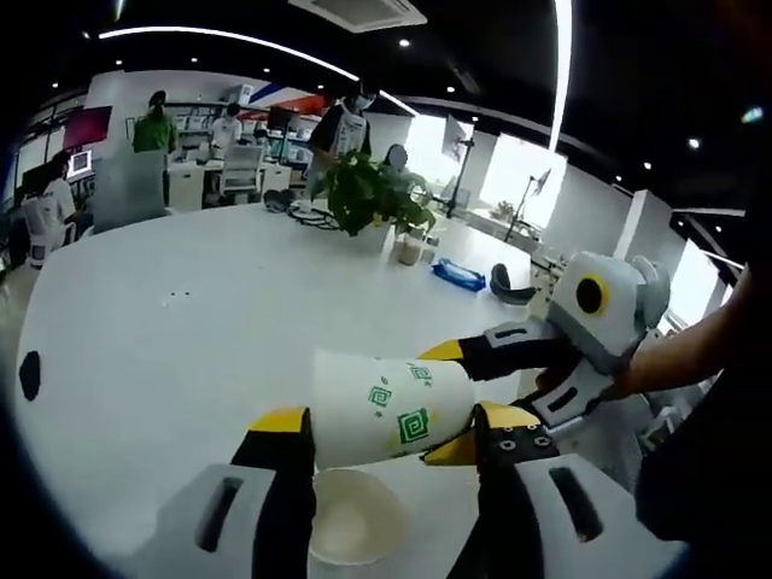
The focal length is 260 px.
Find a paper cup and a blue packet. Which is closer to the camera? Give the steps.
Paper cup: at (376, 409), depth ≈ 10.0 cm
Blue packet: at (451, 272), depth ≈ 79.1 cm
Compare the depths: 10.0 < 79.1
Closer: paper cup
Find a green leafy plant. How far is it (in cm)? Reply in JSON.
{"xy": [368, 193], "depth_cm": 67.0}
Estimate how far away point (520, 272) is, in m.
1.160
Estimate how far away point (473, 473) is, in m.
0.255
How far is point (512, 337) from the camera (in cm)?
17.8
